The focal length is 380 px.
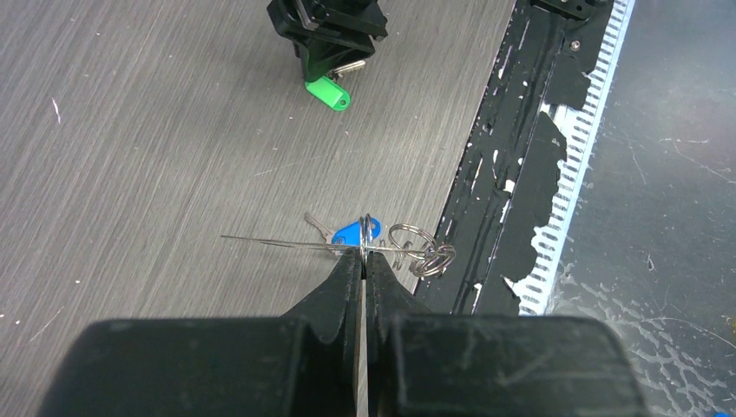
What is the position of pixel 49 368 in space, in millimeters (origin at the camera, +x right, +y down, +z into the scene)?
(-272, 135, 317)

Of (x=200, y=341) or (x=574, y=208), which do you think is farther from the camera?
(x=574, y=208)

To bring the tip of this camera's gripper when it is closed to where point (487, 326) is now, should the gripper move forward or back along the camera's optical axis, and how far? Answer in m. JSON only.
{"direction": "back", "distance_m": 0.115}

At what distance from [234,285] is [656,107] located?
480mm

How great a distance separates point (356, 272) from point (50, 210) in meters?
0.36

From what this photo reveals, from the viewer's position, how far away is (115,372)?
0.103 feet

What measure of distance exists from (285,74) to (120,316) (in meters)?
0.27

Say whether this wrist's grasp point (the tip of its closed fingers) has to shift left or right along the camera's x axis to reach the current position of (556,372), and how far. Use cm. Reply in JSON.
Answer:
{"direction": "right", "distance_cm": 1.8}

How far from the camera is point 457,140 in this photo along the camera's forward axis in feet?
1.25

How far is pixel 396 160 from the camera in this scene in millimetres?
372

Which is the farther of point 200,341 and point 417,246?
point 417,246

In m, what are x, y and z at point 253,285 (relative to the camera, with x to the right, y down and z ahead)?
(-0.104, 0.068, 0.343)

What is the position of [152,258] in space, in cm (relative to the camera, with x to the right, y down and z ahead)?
(-19.5, 4.3, 33.7)

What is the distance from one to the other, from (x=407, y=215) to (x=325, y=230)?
80mm

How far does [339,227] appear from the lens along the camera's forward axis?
14.09 inches

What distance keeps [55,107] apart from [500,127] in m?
0.43

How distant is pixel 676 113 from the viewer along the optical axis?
0.41 m

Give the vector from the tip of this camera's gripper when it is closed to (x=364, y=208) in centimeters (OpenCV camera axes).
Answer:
(0.0, -2.0, 21.3)

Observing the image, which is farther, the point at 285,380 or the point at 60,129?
the point at 60,129

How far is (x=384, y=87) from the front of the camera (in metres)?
0.38

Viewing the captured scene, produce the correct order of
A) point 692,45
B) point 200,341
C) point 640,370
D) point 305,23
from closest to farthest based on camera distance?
1. point 200,341
2. point 305,23
3. point 640,370
4. point 692,45

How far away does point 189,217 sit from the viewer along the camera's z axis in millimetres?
345

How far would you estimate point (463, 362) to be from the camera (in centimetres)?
3.2

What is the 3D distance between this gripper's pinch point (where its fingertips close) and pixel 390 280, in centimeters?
4.2

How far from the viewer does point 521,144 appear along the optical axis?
0.39 metres

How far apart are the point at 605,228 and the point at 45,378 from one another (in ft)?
1.76

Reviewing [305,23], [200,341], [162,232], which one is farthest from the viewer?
[162,232]
